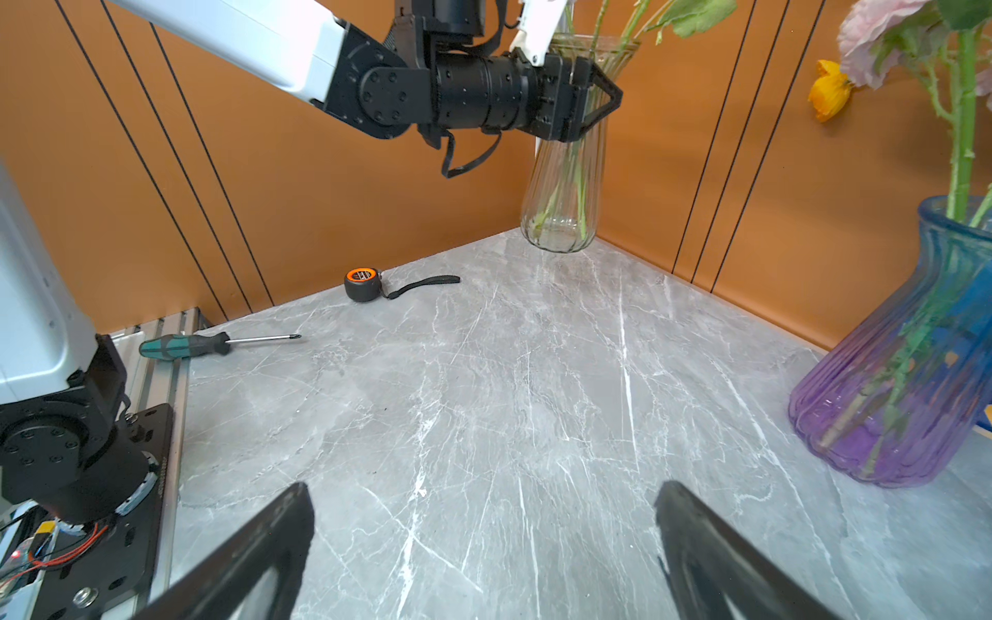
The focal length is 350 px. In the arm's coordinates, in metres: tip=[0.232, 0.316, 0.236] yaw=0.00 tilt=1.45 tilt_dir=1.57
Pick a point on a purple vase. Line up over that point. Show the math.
Purple vase: at (886, 405)
Where the gripper would land: below the picture
Offset right in the picture ≈ 0.336 m
Offset up in the picture ≈ 0.142 m
Picture right, in the arm's axes = (cos(yaw), sin(yaw)) = (cos(0.00), sin(0.00)) = (1.000, 0.000)
Picture up, in the arm's axes = (-sin(yaw), cos(yaw)) = (0.000, 1.000)
Move = offset right * picture right + offset up * picture up = 0.336 * (1.000, 0.000) + 0.142 * (0.000, 1.000) = (0.336, 0.142) m
Target = tip + move = (0.232, 0.316) + (0.336, 0.142) = (0.568, 0.458) m
Distance to move = sqrt(0.336^2 + 0.142^2) = 0.365 m
Lined up to begin with (within 0.02 m)? 0.365 >= 0.02, so no
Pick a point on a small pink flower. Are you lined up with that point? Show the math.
Small pink flower: at (859, 31)
Where the gripper would land: below the picture
Offset right in the picture ≈ 0.305 m
Offset up in the picture ≈ 0.286 m
Picture right, in the arm's axes = (cos(yaw), sin(yaw)) = (cos(0.00), sin(0.00)) = (1.000, 0.000)
Picture up, in the arm's axes = (-sin(yaw), cos(yaw)) = (0.000, 1.000)
Move = offset right * picture right + offset up * picture up = 0.305 * (1.000, 0.000) + 0.286 * (0.000, 1.000) = (0.305, 0.286) m
Target = tip + move = (0.232, 0.316) + (0.305, 0.286) = (0.537, 0.602) m
Distance to move = sqrt(0.305^2 + 0.286^2) = 0.418 m
Lined up (within 0.02 m)? 0.418 >= 0.02, so no
